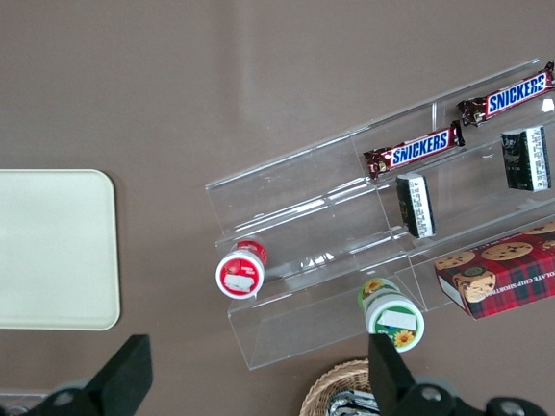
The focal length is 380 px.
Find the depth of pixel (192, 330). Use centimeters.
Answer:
61.7 centimeters
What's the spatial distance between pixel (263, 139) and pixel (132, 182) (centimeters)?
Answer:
21.1 centimeters
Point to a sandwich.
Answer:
sandwich not found
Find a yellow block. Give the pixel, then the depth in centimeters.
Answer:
no yellow block in this image
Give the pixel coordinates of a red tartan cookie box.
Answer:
(517, 271)
